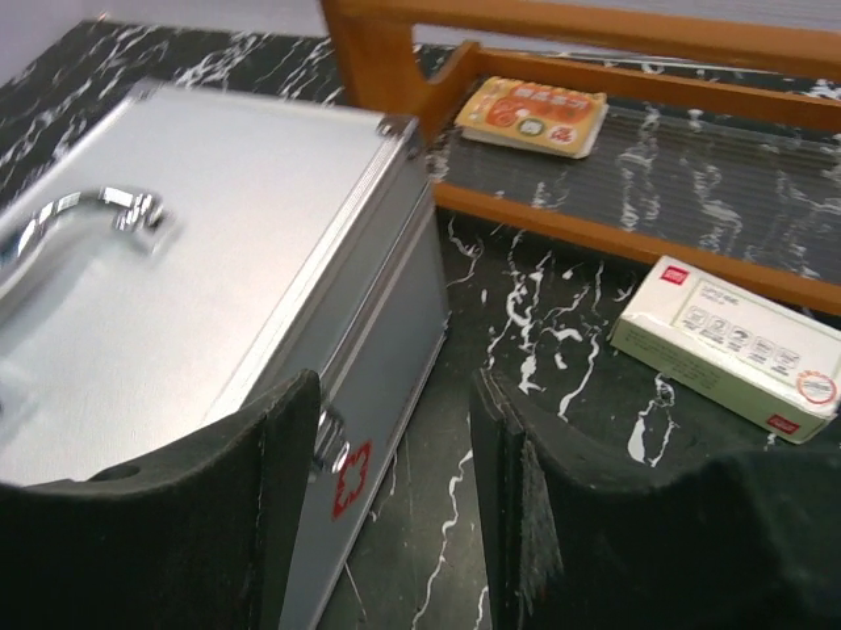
do i go right to grab the white box at 749,353?
Answer: Yes
Going 4.4 cm along the direction the fingers point: short of the white box at 749,353 still?
Answer: Yes
